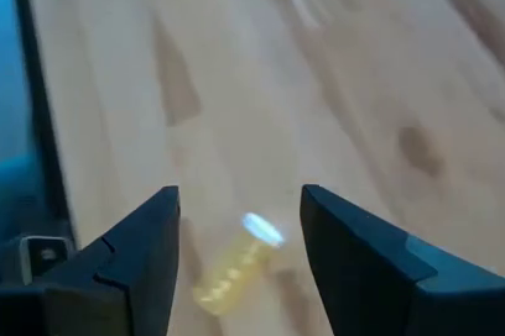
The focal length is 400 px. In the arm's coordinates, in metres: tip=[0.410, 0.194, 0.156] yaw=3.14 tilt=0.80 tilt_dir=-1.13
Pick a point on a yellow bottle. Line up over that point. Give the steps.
Yellow bottle: at (231, 265)
Going straight down, the gripper lands at: (330, 241)
Error right in the picture ≈ -0.064 m
Error up in the picture ≈ -0.014 m
Picture right, in the arm's axes = (cos(yaw), sin(yaw)) = (cos(3.14), sin(3.14)) = (-1.000, 0.002)
Picture up, in the arm's axes = (-sin(yaw), cos(yaw)) = (-0.002, -1.000)
Move = error right * picture right + error up * picture up = -0.064 * (-1.000, 0.002) + (-0.014) * (-0.002, -1.000) = (0.064, 0.014) m
New position = tip + move = (0.410, 0.194) + (0.064, 0.014) = (0.474, 0.208) m
Length of the move = sqrt(0.064^2 + 0.014^2) = 0.066 m
Lined up before moving (within 0.02 m)? 0.066 >= 0.02, so no
